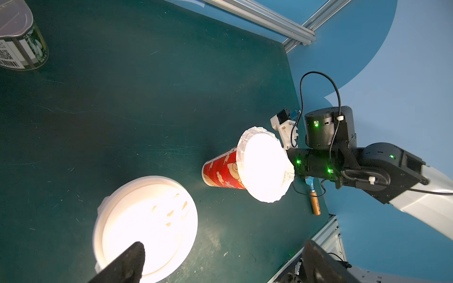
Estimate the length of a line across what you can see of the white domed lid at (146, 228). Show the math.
Actual size ≈ 8.6 cm
Edges: (96, 218), (194, 238)
Apparent size = sqrt((194 - 96)^2 + (238 - 218)^2) = 100 px
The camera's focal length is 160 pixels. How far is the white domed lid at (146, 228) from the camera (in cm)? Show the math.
Depth = focal length * actual size / apparent size = 160 * 8.6 / 100 = 13.8 cm
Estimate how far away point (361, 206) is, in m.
0.575
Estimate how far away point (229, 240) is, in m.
0.380
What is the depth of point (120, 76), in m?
0.303
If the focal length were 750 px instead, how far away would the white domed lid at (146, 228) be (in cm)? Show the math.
Depth = focal length * actual size / apparent size = 750 * 8.6 / 100 = 64.5 cm
